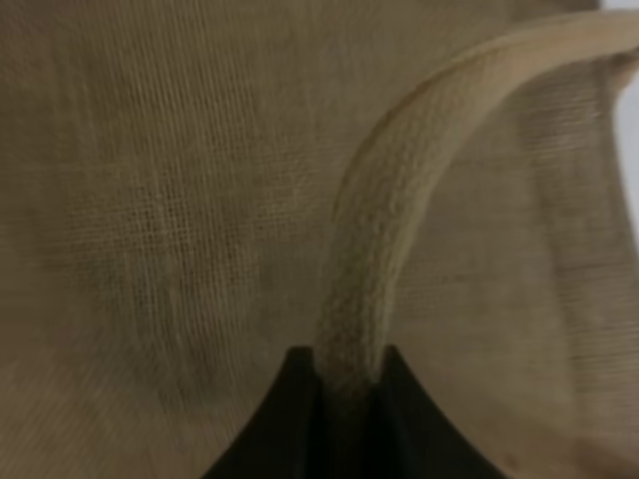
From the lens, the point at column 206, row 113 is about 18.0 cm away.
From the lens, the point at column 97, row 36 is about 17.7 cm away.
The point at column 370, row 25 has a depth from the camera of 18.3 cm.
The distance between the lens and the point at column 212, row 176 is 18.2 cm.
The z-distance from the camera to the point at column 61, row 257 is 18.1 cm.
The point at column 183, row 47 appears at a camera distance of 17.9 cm.
